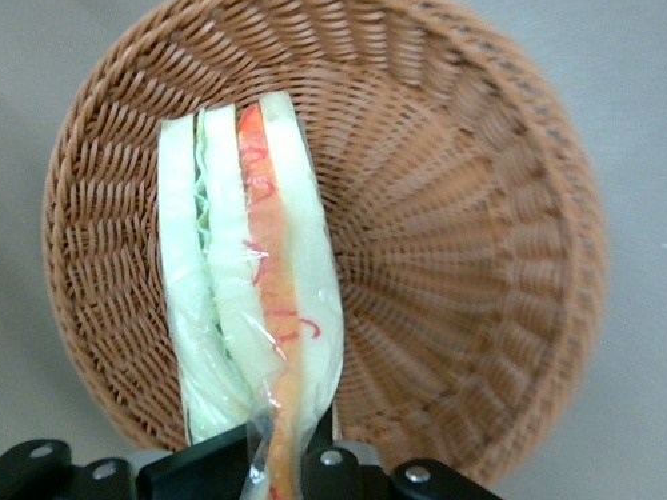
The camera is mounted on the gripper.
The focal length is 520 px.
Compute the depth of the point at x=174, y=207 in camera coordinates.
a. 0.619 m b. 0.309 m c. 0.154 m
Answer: c
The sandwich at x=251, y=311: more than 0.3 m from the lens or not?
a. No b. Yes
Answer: a
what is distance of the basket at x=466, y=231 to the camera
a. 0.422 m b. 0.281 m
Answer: b
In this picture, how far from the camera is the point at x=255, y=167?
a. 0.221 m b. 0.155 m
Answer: b
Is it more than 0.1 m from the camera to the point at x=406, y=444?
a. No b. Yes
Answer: b
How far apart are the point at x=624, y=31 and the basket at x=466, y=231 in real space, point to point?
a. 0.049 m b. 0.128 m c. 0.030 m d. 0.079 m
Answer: b
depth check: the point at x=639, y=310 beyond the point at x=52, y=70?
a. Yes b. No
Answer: b
